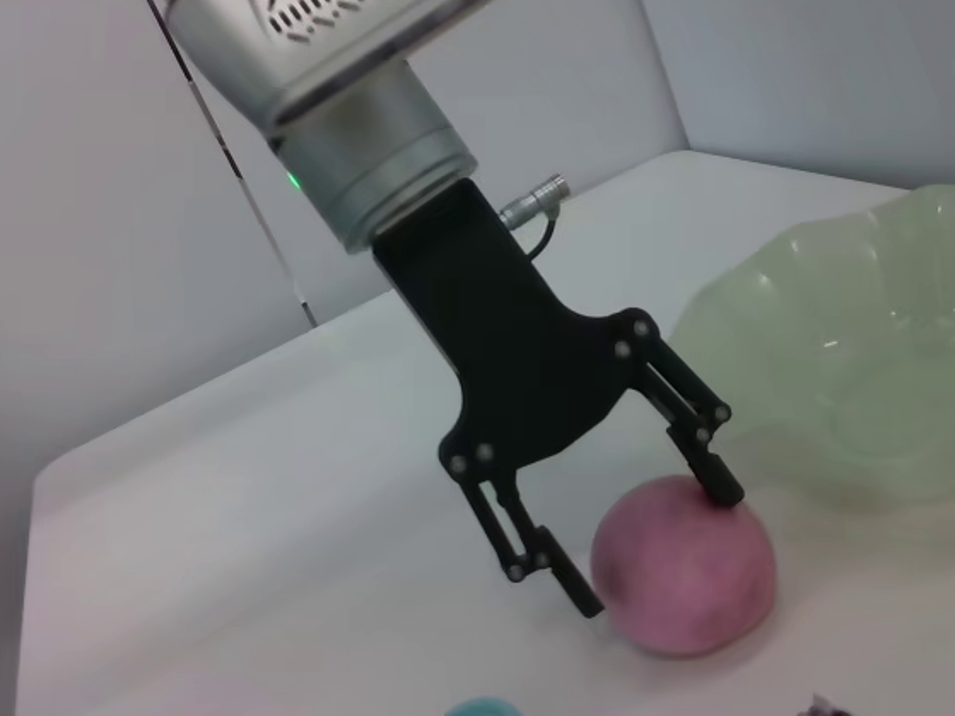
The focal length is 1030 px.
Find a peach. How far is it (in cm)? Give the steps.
Position in the image: (692, 569)
Endpoints: (642, 483), (724, 647)
Apparent size = √((724 - 642)² + (647 - 483)²) = 183 px
True size ≈ 6.4 cm
Distance = focal length × true size / apparent size = 1030 × 6.4 / 183 = 36.0 cm
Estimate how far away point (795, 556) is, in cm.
41.1
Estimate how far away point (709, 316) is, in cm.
50.3
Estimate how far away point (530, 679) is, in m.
0.402
